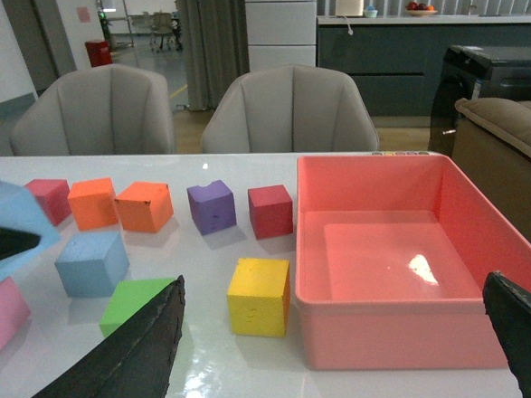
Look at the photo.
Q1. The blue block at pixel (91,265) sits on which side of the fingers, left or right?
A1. Left.

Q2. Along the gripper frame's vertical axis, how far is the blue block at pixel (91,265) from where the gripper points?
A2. Down: 8 in.

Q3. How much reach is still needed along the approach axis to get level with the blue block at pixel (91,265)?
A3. 10 in.

